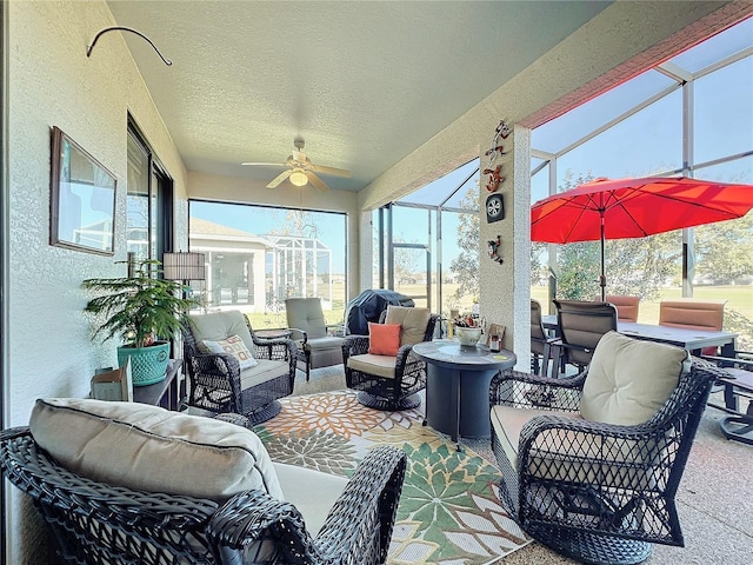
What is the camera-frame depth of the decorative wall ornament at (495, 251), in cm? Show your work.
Edges: (498, 235), (501, 265)
Physical span parallel to the image plane ≈ 27.6 cm
Span in the image = √((501 - 498)² + (265 - 235)²) = 30 px
Focal length ≈ 330 px
Distance from the camera = focal length × physical span / span in the image = 330 × 27.6 / 30 = 303.6 cm
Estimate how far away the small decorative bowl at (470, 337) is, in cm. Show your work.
Edges: (456, 334), (481, 334)
Physical span parallel to the image plane ≈ 21.9 cm
Span in the image = 481 - 456 = 25 px
Distance from the camera = focal length × physical span / span in the image = 330 × 21.9 / 25 = 289.1 cm
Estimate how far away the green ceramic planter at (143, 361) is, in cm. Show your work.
Edges: (117, 361), (169, 361)
Physical span parallel to the image plane ≈ 29.7 cm
Span in the image = 169 - 117 = 52 px
Distance from the camera = focal length × physical span / span in the image = 330 × 29.7 / 52 = 188.5 cm
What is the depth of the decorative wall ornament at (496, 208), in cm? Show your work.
Edges: (493, 193), (496, 222)
Physical span parallel to the image plane ≈ 26.3 cm
Span in the image = √((496 - 493)² + (222 - 193)²) = 29 px
Distance from the camera = focal length × physical span / span in the image = 330 × 26.3 / 29 = 299.3 cm
